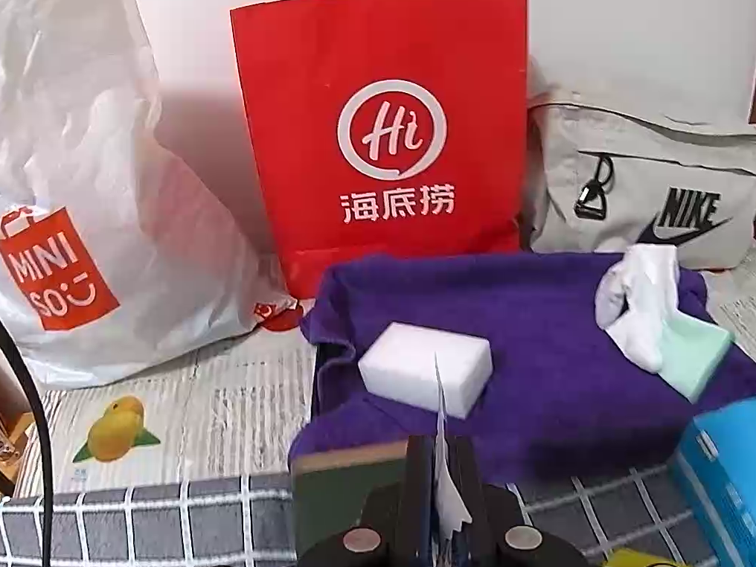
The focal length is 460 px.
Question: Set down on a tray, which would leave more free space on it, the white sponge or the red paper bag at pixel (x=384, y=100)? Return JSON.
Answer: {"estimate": "the white sponge"}

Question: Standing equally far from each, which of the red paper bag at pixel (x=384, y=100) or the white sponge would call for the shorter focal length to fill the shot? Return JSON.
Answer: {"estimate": "the red paper bag"}

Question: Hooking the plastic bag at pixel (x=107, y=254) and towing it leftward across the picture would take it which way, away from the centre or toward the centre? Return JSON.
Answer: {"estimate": "away from the centre"}

